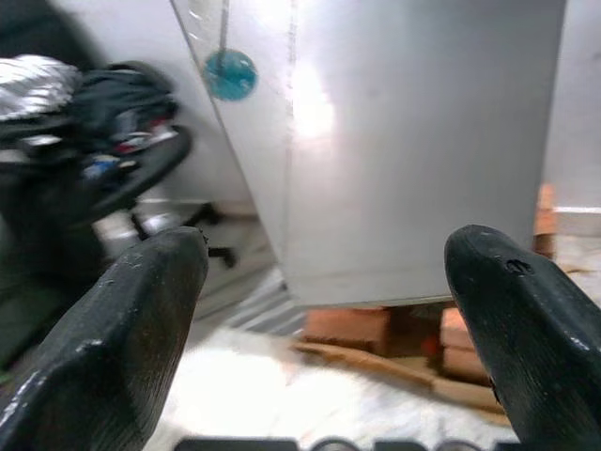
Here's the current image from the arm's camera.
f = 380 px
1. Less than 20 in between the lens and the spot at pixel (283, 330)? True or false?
false
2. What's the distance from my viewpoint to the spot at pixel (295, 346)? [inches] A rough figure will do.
37 in.
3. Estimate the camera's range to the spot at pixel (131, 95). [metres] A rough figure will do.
Maybe 1.06 m.
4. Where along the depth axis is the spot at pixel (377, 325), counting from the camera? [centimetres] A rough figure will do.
I'd say 90 cm.
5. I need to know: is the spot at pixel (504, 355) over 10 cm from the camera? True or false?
false
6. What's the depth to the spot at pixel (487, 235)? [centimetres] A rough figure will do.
About 9 cm.
